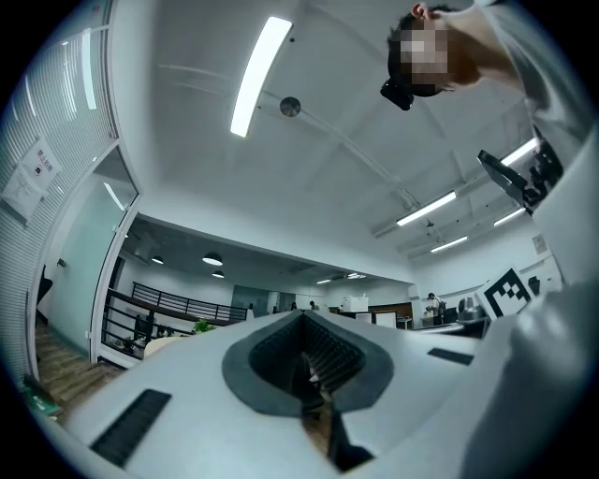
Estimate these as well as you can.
Estimate depth: point (226, 295). Roughly is fine. Point (226, 295) sits about 21ft away.
How much distance separates the camera from point (346, 158)? Roughly is fine. Approximately 8ft.
Depth to point (290, 249), please. Roughly is fine. About 8ft.
point (354, 291) or point (318, 139) nearer to camera The nearer one is point (318, 139).
